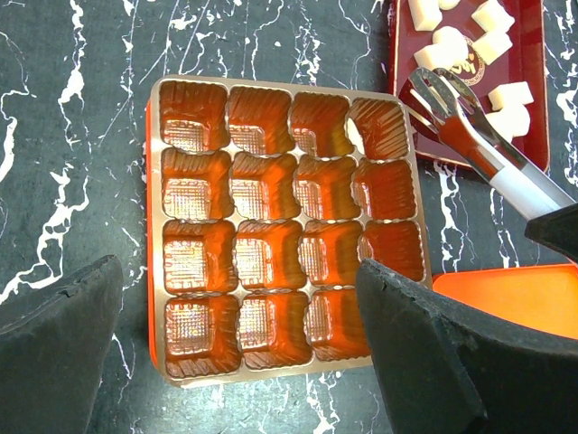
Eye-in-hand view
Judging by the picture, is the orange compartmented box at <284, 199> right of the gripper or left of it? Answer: right
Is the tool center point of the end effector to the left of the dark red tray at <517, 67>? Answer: yep
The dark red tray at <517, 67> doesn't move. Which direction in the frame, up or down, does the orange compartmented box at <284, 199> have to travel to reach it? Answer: up
